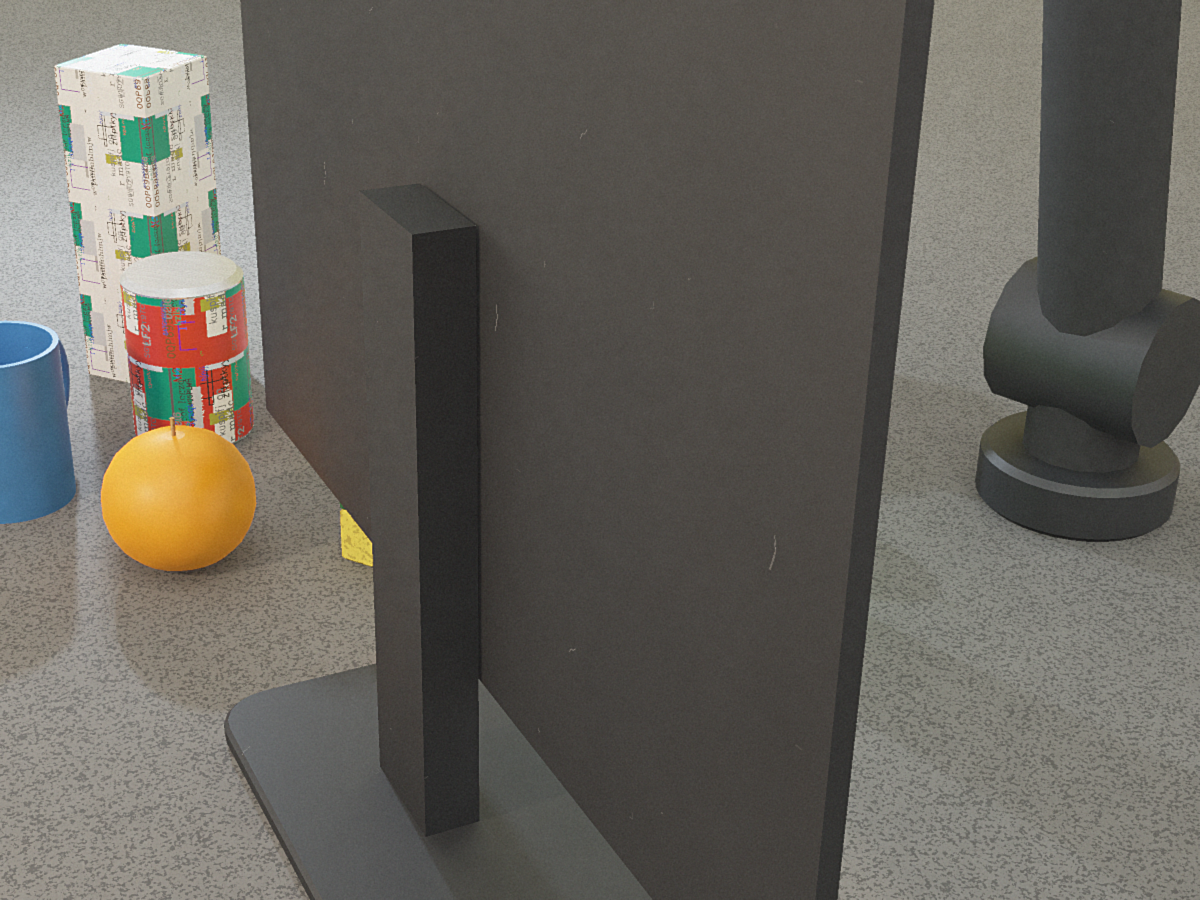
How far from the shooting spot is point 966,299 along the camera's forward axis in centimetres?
137.0

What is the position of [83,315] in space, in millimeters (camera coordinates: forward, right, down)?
(1180, -346, -90)

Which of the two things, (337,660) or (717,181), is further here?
(337,660)

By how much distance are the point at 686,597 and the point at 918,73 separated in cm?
20.0

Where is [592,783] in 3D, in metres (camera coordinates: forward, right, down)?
(0.642, -0.003, 0.122)

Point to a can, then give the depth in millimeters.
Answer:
(188, 343), 1057 millimeters

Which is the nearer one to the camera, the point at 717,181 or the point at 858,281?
the point at 858,281

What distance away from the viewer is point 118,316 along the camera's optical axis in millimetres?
1168

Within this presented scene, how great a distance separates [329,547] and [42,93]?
1044 millimetres

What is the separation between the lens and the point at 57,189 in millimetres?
1557

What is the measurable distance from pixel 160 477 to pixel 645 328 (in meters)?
0.458

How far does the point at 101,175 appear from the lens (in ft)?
3.694

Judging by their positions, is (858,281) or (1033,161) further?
(1033,161)

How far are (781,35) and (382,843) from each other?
1.410ft

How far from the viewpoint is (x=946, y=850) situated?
2.516ft

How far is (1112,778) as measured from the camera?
2.680 ft

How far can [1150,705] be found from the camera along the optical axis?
34.33 inches

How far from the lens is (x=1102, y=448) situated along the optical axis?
3.341 feet

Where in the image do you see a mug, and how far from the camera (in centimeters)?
(33,423), 99.2 centimeters
